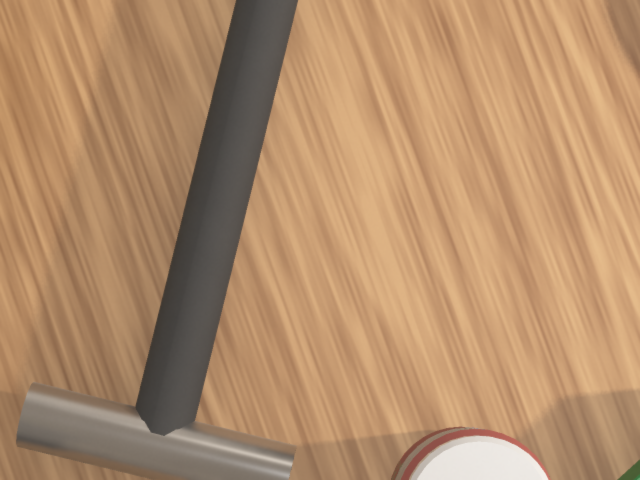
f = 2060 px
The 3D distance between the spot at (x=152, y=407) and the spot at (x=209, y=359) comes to 31 millimeters.
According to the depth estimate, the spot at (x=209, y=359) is 837 millimeters from the camera.
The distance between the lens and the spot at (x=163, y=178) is 857 millimeters.
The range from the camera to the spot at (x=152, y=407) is 825 millimeters.
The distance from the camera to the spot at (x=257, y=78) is 836 millimeters.
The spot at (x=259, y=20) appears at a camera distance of 837 millimeters.
